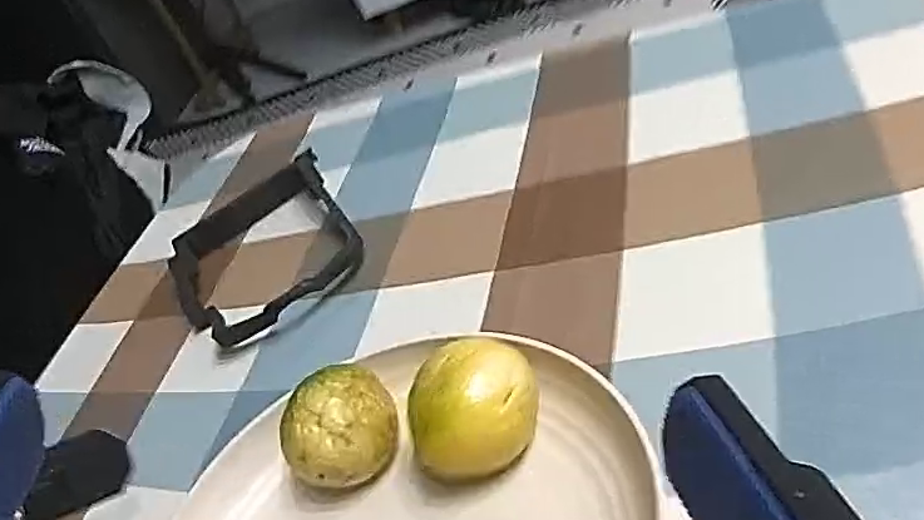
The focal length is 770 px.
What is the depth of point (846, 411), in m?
0.21
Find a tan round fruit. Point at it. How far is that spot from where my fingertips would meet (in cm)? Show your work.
Where the fingertips would meet: at (360, 387), depth ≈ 12.9 cm
Tan round fruit: at (474, 401), depth ≈ 25.4 cm
Forward = object depth - fingertip depth = 25.4 - 12.9 = 12.5 cm
Right of the fingertips ≈ 4.0 cm
Down from the fingertips ≈ 4.1 cm
Straight-line distance = √(forward² + right² + down²) = √(12.5² + 4.0² + 4.1²) = 13.7 cm
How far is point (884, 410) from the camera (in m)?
0.20
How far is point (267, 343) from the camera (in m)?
0.41
